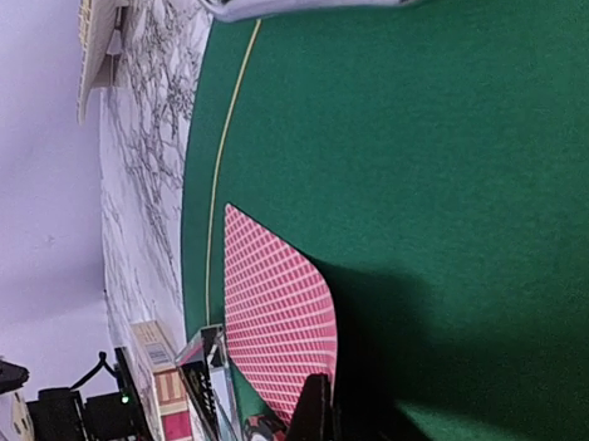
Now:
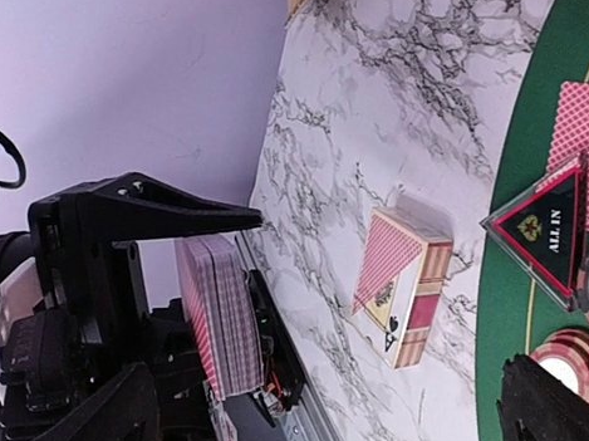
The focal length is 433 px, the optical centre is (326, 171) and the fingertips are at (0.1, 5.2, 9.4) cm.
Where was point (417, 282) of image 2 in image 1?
[158, 404]
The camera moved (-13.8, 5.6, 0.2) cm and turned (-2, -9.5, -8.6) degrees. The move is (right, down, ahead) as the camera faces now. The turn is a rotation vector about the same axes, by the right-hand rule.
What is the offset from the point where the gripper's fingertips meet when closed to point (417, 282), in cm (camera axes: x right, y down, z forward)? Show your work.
In image 1: (158, 404)
Lens distortion: too large to triangulate
Depth by eye ~ 24.4 cm
Right of the camera ~ 5.3 cm
Down from the camera ~ 6.4 cm
From the fingertips = (right, down, depth) - fingertips = (5.3, 6.4, 24.4) - (0.1, 5.2, 9.4) = (5.2, 1.2, 15.0) cm
Between the fingers? no
